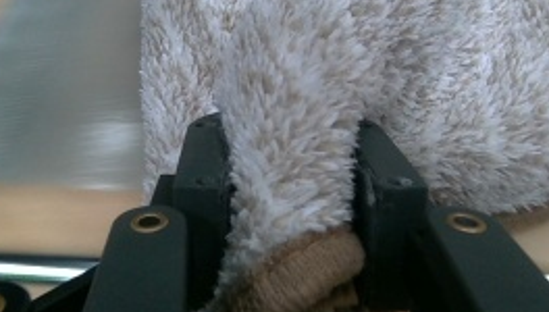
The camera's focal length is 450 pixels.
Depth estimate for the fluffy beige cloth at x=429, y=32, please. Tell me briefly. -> Its depth is about 0.119 m.
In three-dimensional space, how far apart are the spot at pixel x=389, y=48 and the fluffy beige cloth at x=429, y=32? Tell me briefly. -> It's about 0.019 m.
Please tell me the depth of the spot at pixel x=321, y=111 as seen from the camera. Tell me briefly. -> Maybe 0.088 m.
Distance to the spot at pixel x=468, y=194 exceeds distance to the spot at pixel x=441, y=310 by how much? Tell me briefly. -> About 0.041 m further away.
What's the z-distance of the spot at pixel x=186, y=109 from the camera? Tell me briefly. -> It's about 0.111 m away.
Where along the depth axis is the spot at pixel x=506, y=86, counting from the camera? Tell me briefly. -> The depth is 0.121 m.
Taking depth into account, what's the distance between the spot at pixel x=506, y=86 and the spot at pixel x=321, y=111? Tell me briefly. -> About 0.062 m.
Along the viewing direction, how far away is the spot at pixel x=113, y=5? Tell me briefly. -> Around 0.182 m.
